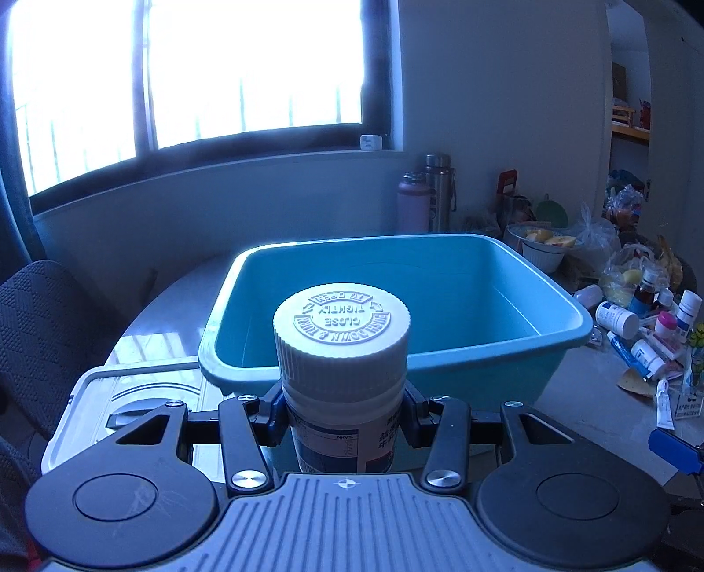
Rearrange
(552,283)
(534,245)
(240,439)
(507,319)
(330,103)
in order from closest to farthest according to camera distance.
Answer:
(240,439) < (552,283) < (507,319) < (534,245) < (330,103)

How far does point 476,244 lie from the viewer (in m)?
0.40

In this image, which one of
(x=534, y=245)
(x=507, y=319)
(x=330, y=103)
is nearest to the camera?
(x=507, y=319)

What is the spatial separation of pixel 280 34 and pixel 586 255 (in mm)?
1035

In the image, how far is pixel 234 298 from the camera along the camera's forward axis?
288 millimetres

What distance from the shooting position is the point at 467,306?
1.375ft

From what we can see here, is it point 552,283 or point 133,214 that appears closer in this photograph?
point 552,283

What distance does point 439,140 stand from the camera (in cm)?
78.8

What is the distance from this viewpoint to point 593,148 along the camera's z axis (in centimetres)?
85.3

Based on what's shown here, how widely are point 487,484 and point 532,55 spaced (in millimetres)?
1134

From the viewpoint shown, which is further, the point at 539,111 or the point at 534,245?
the point at 539,111

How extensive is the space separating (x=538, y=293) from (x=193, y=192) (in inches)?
32.19

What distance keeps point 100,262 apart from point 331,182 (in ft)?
2.41

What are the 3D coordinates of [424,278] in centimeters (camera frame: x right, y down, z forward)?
(9.0, -3.3, 40.7)

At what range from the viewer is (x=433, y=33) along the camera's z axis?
2.098 ft

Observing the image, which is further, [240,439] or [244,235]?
[244,235]

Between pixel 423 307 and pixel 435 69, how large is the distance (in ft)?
2.28

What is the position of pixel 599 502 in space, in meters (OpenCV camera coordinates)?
(0.051, 0.041, 0.044)

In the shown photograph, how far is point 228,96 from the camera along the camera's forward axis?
0.79 metres

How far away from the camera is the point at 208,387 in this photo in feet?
1.33

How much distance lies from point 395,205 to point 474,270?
1.691 ft

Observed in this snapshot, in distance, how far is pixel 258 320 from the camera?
0.36 metres

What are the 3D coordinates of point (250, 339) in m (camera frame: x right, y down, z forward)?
(-0.101, 0.034, 0.313)
